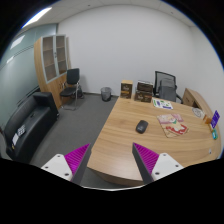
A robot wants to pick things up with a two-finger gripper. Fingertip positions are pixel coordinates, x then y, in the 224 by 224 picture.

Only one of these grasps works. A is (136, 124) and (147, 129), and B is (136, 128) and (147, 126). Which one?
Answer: A

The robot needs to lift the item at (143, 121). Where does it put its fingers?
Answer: [[135, 125], [146, 130]]

